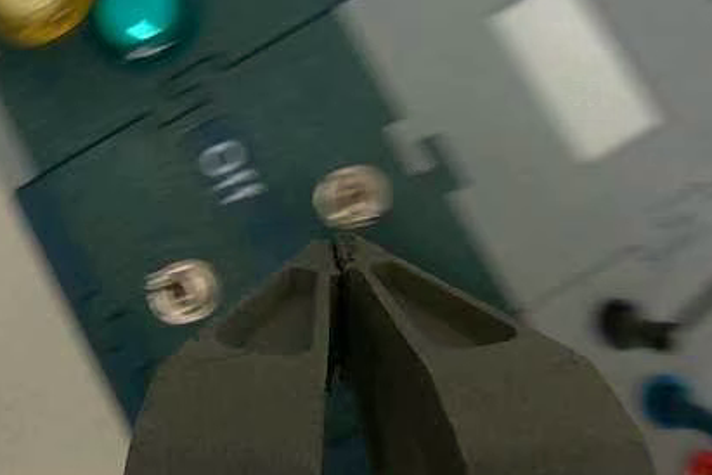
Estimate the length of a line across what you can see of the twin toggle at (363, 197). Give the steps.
True size ≈ 2.2 cm
Opposite edges: (312, 197), (392, 197)
Size in the image = 392 − 312 = 80 px
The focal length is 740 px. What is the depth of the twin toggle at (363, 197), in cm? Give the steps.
Distance from the camera = focal length × true size ÷ size in the image = 740 × 2.2 ÷ 80 = 20.4 cm
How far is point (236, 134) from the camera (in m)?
0.21
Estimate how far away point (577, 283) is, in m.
0.20
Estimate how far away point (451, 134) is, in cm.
20.7
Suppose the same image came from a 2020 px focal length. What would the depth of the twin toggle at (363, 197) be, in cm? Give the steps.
Distance from the camera = focal length × true size ÷ size in the image = 2020 × 2.2 ÷ 80 = 55.5 cm
